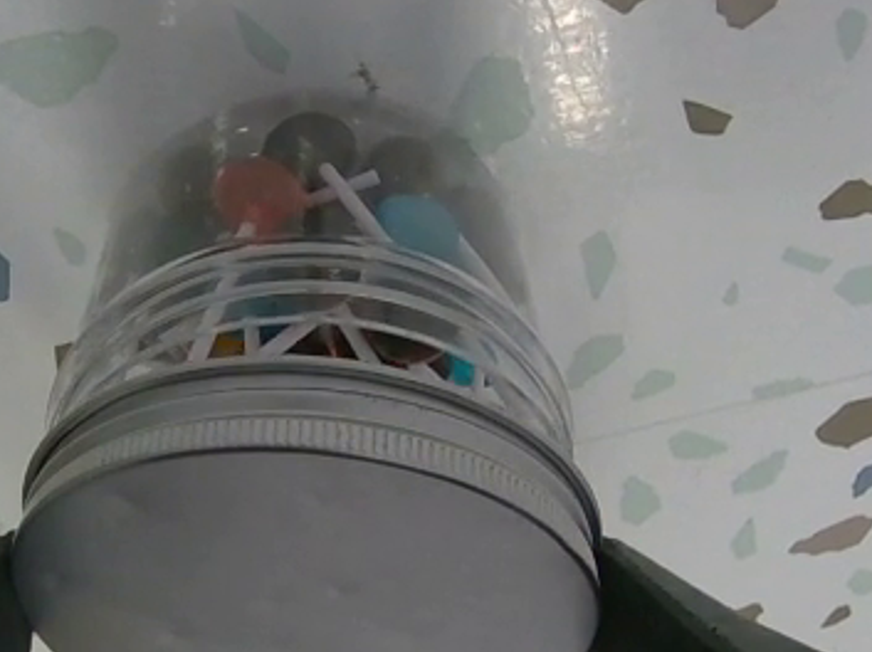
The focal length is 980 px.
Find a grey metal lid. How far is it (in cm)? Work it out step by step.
Location: (322, 556)
Endpoints: (16, 558), (594, 558)
Size in pixels = 594 − 16 = 578 px
Actual size ≈ 7.5 cm
Distance = focal length × actual size ÷ size in pixels = 980 × 7.5 ÷ 578 = 12.7 cm
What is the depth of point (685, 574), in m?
0.26
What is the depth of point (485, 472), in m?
0.11
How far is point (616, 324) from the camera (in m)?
0.20
